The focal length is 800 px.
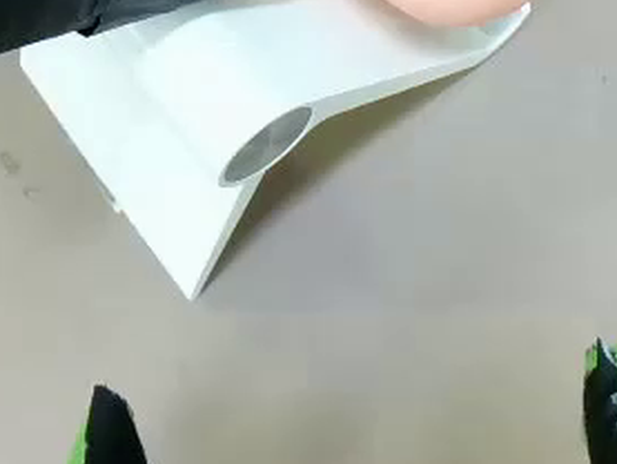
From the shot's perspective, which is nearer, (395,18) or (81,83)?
(395,18)

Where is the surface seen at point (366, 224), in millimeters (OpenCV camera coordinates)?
(17, -2, 240)

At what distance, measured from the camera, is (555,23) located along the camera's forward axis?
9.17 inches

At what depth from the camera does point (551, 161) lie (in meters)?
0.232

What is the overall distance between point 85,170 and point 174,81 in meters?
0.113

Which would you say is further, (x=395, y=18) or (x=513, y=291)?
(x=513, y=291)

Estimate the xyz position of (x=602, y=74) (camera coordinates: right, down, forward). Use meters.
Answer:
(0.090, -0.047, 0.230)

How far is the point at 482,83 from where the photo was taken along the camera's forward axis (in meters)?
0.236

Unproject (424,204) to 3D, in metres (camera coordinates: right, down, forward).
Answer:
(0.034, -0.008, 0.237)

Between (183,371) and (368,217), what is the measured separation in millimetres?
75

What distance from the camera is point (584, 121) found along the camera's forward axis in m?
0.230

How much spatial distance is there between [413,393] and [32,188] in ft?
0.460

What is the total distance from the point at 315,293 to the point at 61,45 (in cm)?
10.5

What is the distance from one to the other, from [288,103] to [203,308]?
10.9 cm

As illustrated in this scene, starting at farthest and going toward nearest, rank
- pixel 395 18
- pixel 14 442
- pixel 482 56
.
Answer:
pixel 14 442 → pixel 482 56 → pixel 395 18

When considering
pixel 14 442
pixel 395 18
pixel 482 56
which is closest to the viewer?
pixel 395 18

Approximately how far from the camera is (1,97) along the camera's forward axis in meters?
0.261

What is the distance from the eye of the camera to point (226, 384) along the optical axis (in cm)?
24.4

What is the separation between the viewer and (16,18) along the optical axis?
0.376ft

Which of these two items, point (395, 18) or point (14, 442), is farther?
point (14, 442)

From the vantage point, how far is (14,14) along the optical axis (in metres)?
0.113

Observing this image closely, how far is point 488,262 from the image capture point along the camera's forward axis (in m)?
0.233

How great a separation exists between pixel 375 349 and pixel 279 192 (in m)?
0.055
